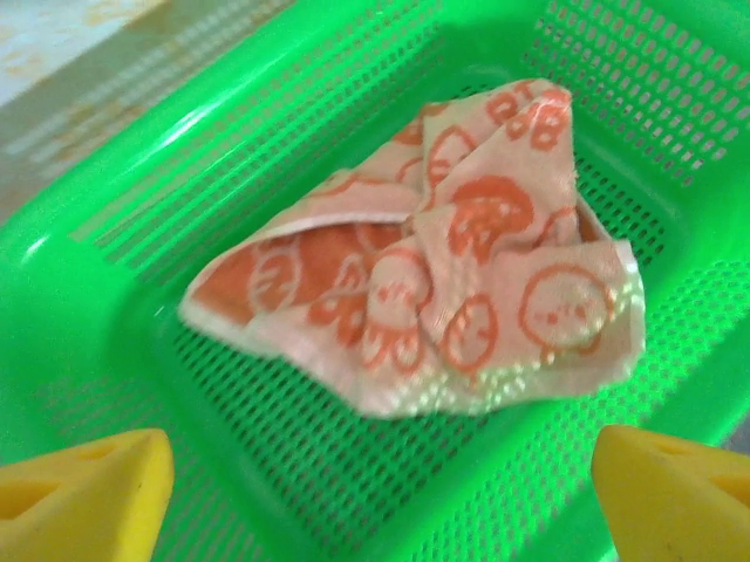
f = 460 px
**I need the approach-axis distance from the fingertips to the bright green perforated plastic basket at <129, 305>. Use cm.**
16.2 centimeters

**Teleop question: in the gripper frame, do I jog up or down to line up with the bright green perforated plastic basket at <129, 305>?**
down

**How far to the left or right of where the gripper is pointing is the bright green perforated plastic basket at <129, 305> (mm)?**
146 millimeters to the left

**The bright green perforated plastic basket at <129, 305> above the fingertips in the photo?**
yes

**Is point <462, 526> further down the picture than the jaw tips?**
yes

